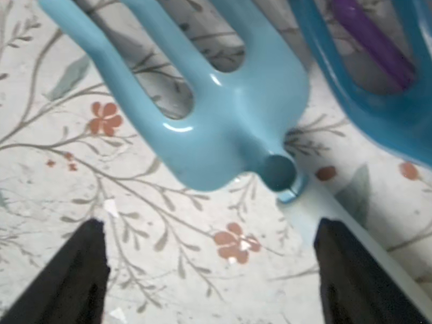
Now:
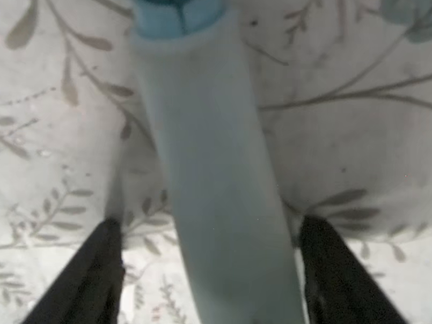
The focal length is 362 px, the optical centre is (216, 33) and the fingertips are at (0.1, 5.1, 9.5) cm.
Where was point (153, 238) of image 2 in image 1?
out of view
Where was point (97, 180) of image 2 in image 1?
[195, 321]
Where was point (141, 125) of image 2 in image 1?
[216, 288]
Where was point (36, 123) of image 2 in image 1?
[165, 288]
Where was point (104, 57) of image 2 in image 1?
[196, 254]
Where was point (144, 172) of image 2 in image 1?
[219, 316]
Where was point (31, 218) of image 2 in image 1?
out of view
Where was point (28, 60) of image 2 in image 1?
[163, 257]
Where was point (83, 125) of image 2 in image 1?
[188, 289]
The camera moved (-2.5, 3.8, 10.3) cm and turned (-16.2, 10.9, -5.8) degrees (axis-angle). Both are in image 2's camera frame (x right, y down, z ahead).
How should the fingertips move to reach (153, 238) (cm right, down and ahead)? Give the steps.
Match in image 1: out of view, so can't triangulate
Estimated depth: about 9.9 cm
Right of the camera: about -1.7 cm
Down from the camera: about 5.2 cm
Offset = (right, down, depth) - fingertips = (-1.7, 5.2, 9.9) - (0.1, 5.1, 9.5) = (-1.8, 0.1, 0.4) cm
Between the fingers? yes
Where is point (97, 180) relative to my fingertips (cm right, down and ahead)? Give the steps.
Match in image 1: (195, 321)
Lens distortion: small, but non-square pixels can throw off triangulation
Estimated depth: about 9.1 cm
Right of the camera: about -3.0 cm
Down from the camera: about 3.4 cm
Offset = (right, down, depth) - fingertips = (-3.0, 3.4, 9.1) - (0.1, 5.1, 9.5) = (-3.1, -1.7, -0.4) cm
Between the fingers? maybe
